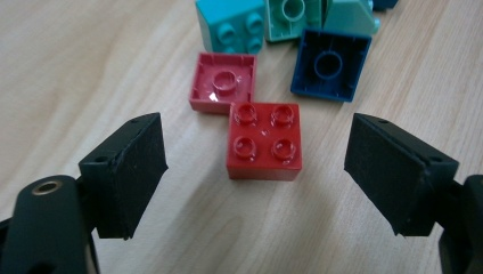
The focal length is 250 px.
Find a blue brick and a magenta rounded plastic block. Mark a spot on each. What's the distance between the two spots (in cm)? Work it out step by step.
Blue brick: at (333, 53), depth ≈ 12.0 cm
Magenta rounded plastic block: at (223, 82), depth ≈ 13.2 cm
Offset across the image ≈ 5.5 cm
Depth offset = 13.2 - 12.0 = 1.2 cm
Straight-line distance = sqrt(offset across the image^2 + depth offset^2) = sqrt(5.5^2 + 1.2^2) = 5.6 cm
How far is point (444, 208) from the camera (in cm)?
6.9
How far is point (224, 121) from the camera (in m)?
0.134
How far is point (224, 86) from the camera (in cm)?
13.2
